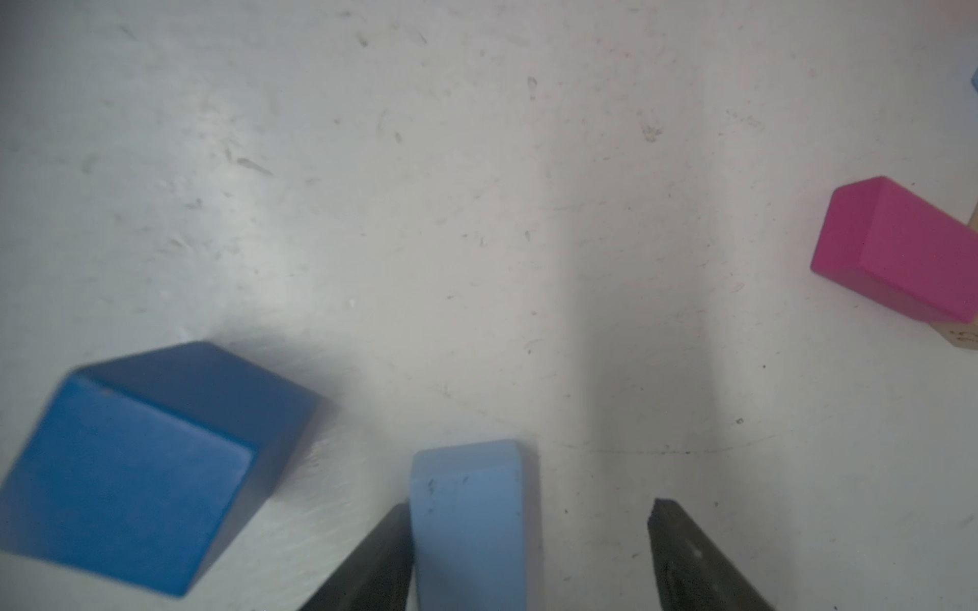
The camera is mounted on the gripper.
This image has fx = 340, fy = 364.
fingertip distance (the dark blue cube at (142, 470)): 8 centimetres
